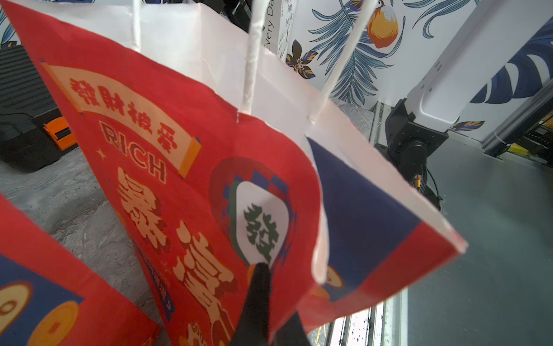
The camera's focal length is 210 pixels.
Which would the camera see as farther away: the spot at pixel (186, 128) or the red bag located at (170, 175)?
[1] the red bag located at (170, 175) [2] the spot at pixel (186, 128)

[1]

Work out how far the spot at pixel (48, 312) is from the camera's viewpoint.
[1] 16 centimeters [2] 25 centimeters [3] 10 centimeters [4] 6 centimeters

[3]

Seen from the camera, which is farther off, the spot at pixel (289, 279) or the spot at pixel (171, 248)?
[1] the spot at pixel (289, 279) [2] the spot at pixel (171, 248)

[2]

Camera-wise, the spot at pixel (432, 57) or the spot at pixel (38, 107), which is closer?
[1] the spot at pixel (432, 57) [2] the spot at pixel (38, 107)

[2]

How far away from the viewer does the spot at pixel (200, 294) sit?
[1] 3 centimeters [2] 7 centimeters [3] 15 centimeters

[3]

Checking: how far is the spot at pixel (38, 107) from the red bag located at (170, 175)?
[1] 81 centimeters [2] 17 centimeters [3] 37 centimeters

[3]

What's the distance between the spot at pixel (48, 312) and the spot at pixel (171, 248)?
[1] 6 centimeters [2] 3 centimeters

[1]

